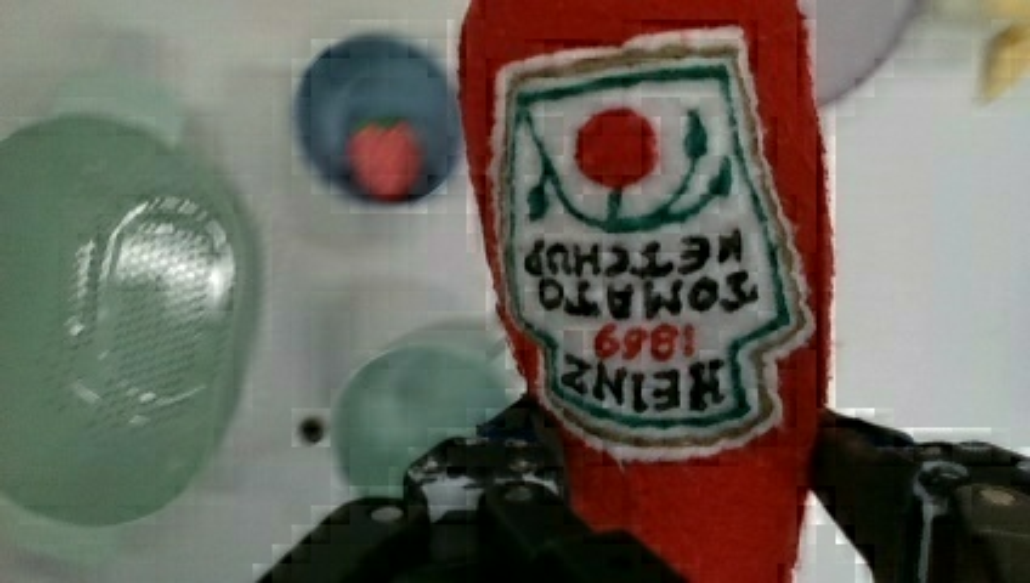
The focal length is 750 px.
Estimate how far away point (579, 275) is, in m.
0.138
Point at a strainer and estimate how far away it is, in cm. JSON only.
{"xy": [120, 317], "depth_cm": 48.2}
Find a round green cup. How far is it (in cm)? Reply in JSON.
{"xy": [419, 411], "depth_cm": 47.8}
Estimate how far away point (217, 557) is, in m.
0.464
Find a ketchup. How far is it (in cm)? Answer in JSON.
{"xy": [657, 244], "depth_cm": 13.5}
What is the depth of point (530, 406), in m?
0.151
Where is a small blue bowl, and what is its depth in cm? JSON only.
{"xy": [377, 115], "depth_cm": 48.7}
